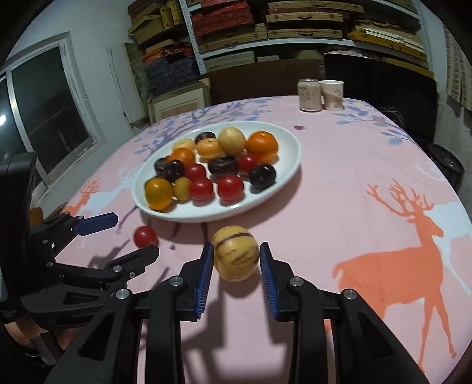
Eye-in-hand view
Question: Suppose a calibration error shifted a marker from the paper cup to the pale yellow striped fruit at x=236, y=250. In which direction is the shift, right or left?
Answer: left

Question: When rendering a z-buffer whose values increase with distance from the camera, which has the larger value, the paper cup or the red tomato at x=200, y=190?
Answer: the paper cup

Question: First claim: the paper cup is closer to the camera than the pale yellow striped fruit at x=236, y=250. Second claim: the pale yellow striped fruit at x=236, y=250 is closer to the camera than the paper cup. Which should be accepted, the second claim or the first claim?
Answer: the second claim

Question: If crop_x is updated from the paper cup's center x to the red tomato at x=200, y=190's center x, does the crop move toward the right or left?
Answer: left

